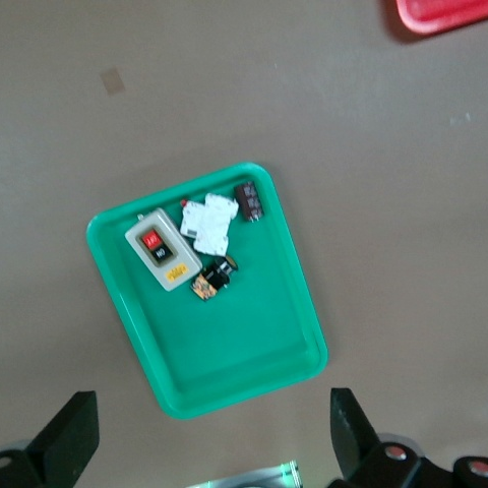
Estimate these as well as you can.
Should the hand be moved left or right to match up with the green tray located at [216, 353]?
Left.
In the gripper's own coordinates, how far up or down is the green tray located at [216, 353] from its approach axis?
Down: 5.3 in.
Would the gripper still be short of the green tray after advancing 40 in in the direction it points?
No.
